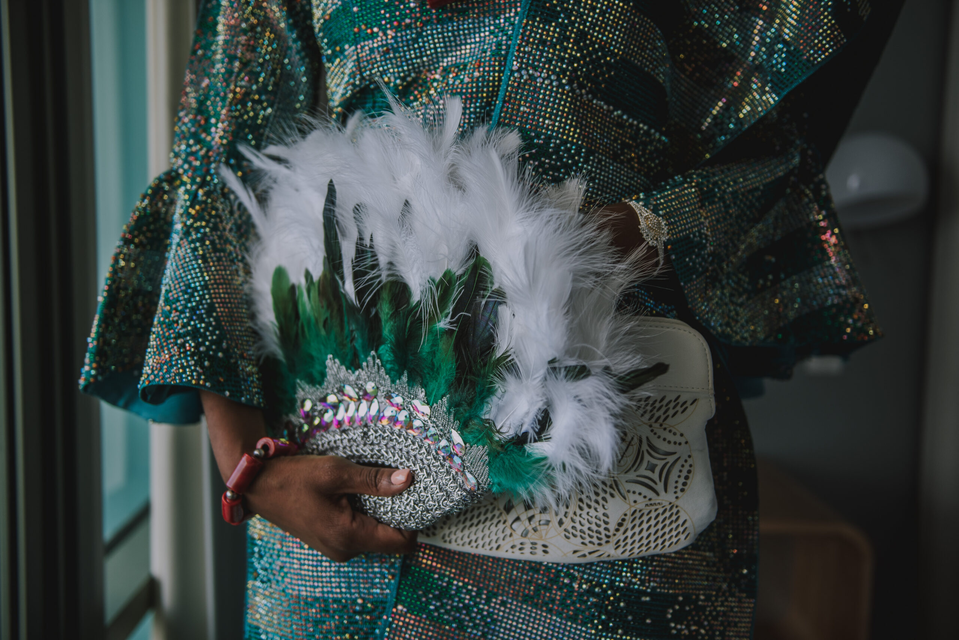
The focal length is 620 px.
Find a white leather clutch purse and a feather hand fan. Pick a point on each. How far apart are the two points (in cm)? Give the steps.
White leather clutch purse: pixel (629, 493), depth ≈ 43.0 cm
Feather hand fan: pixel (440, 313), depth ≈ 39.7 cm
Offset in the image plane ≈ 17.9 cm
Depth offset = 43.0 − 39.7 = 3.3 cm
Total distance = √(offset in the image plane² + depth offset²) = √(17.9² + 3.3²) = 18.2 cm
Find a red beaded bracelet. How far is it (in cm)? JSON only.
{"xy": [248, 475], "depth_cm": 46.2}
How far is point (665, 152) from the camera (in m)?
0.535
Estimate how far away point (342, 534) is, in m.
0.458
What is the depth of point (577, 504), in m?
0.429
